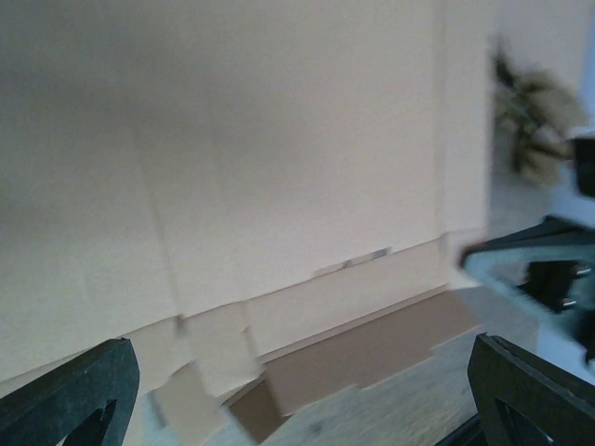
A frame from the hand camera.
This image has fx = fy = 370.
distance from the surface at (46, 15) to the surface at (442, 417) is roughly 49.5 centimetres
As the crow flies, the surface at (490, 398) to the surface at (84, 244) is 16.5 centimetres.
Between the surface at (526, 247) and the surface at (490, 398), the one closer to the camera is the surface at (490, 398).
